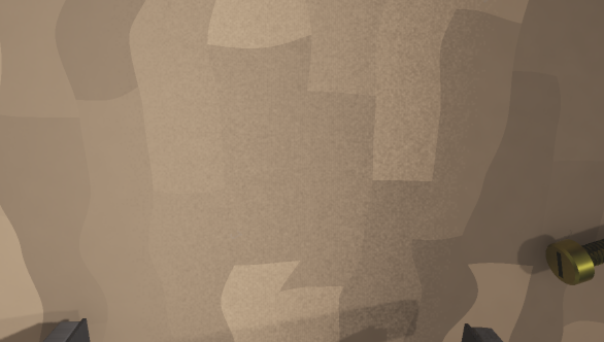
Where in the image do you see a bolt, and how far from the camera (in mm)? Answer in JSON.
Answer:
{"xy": [583, 258], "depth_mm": 107}

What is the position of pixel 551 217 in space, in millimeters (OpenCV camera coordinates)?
(67, 13, 114)

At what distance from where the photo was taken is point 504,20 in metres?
0.098

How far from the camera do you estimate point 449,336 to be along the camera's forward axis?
12.0 centimetres

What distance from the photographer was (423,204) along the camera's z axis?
4.22 inches

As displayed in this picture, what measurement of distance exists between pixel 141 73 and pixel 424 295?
0.094 metres

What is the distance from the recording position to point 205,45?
8.8cm

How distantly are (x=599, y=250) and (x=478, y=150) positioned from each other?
41 mm

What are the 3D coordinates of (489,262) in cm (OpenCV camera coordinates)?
(5.1, 2.5, 11.5)

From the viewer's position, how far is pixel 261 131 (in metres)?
0.095

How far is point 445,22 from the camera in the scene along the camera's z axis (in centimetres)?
9.6

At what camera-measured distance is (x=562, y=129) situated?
0.353 feet

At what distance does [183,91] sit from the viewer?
3.54 inches

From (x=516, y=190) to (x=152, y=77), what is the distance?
0.096m

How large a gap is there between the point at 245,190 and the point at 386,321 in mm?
56
